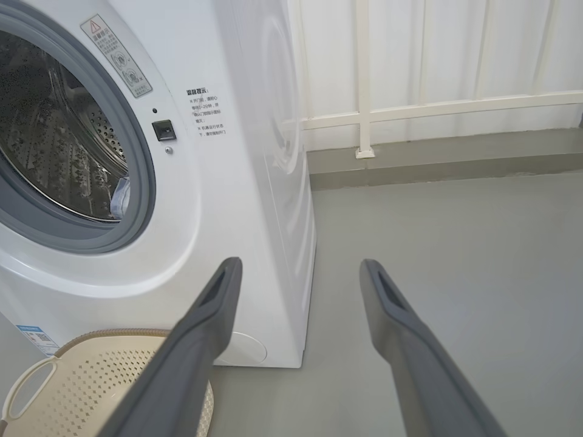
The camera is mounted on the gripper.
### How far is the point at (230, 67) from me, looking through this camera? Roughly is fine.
0.28 m

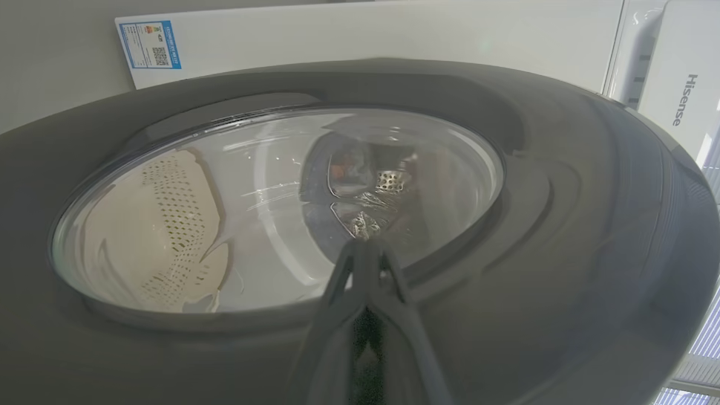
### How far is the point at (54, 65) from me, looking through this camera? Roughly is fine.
0.49 m

